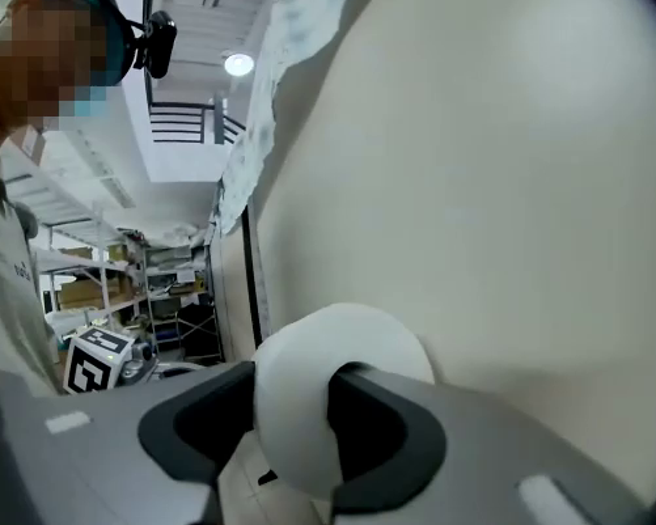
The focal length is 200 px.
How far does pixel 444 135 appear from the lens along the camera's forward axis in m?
0.096

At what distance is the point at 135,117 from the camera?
949 millimetres

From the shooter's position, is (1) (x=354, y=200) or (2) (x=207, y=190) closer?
(1) (x=354, y=200)

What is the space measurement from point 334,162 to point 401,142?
0.298ft

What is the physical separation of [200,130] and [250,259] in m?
2.841

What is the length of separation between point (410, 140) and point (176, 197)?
3.066 metres

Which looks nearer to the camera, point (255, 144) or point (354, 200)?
point (354, 200)

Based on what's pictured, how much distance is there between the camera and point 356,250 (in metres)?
0.188

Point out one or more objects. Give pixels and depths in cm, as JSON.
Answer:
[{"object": "toilet paper roll", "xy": [318, 381], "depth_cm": 8.5}]

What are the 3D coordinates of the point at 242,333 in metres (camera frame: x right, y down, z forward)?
(-0.451, 0.385, 0.967)

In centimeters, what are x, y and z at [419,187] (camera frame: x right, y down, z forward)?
(5.9, -4.7, 11.9)

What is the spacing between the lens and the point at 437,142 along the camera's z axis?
10.1 cm

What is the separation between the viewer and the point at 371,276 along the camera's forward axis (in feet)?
0.573

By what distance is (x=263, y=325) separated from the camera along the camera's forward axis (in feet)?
2.489

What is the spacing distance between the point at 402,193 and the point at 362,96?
0.317ft

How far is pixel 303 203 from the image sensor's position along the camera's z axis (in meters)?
0.292

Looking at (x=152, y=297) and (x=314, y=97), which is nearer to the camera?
(x=314, y=97)

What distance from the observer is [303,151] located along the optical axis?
264mm
